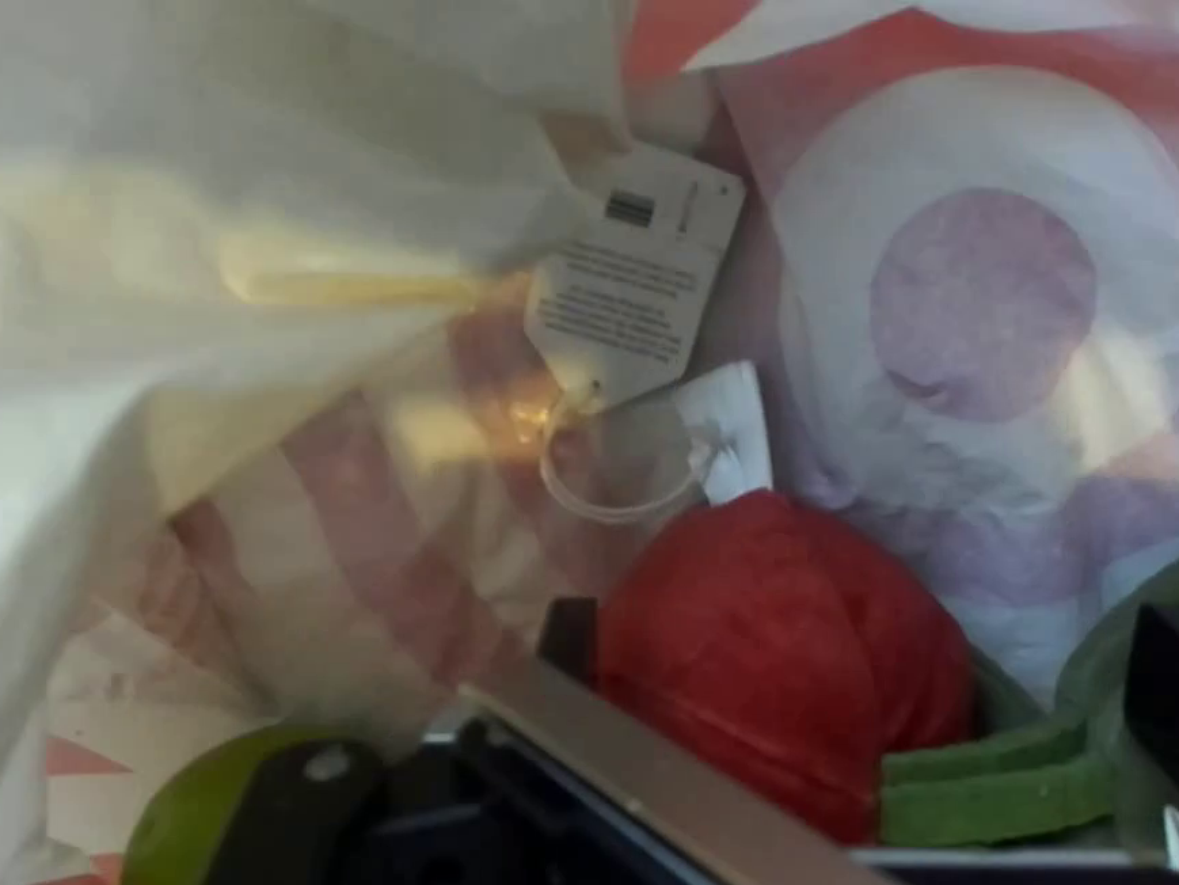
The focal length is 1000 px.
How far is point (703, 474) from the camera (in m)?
0.201
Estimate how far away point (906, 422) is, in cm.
19.6
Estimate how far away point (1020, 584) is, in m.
0.204
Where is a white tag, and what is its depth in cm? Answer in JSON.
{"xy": [624, 283], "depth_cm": 19.2}
